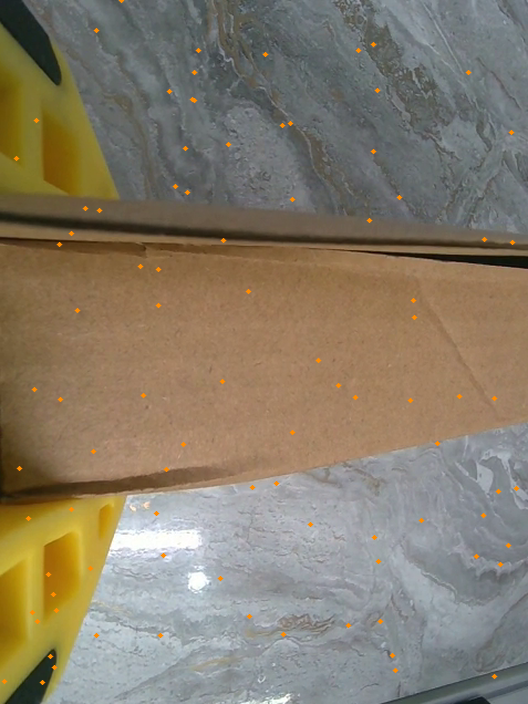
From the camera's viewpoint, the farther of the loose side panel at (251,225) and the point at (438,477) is the point at (438,477).
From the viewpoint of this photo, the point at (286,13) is 10 in away.
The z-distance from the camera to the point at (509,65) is 14 in.
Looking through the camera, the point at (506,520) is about 17 in away.
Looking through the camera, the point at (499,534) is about 17 in away.
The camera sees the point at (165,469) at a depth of 3 in.
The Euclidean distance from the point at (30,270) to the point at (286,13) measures 11 in.
